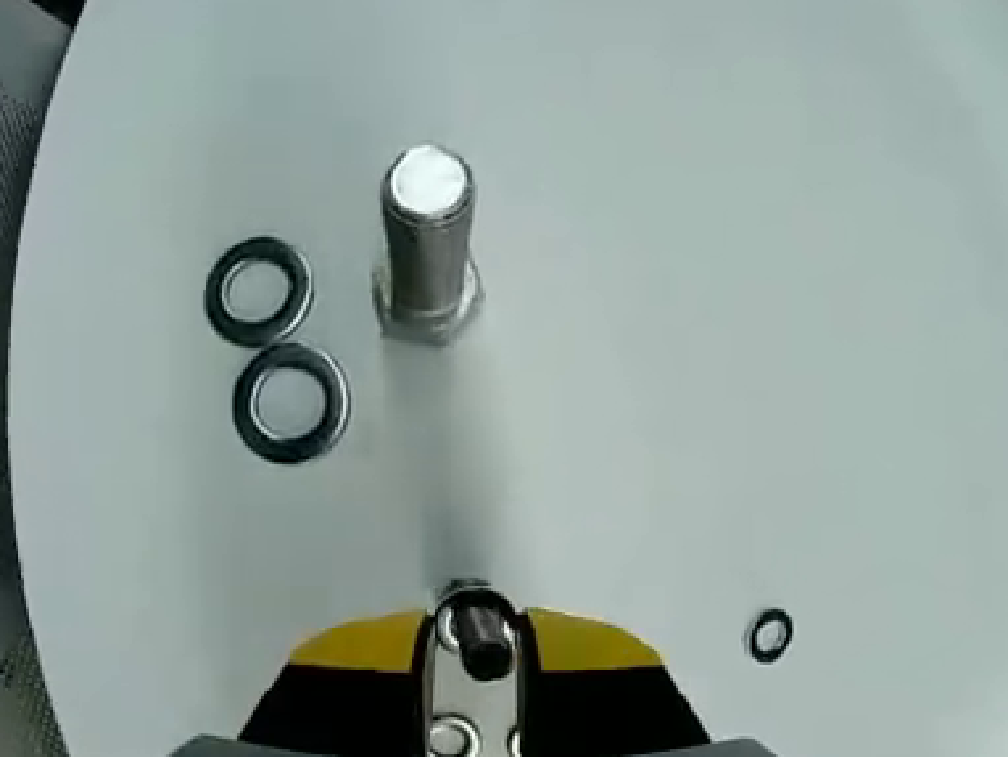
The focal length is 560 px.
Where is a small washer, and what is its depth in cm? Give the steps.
Location: (249, 333)
Endpoints: (218, 331), (297, 252)
Size in the image = sqrt((297 - 218)^2 + (331 - 252)^2) = 112 px
Real size: about 3.5 cm
Depth = focal length * real size / size in the image = 560 * 3.5 / 112 = 17.5 cm
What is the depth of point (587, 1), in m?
0.209
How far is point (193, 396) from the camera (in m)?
0.159
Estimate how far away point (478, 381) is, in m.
0.165
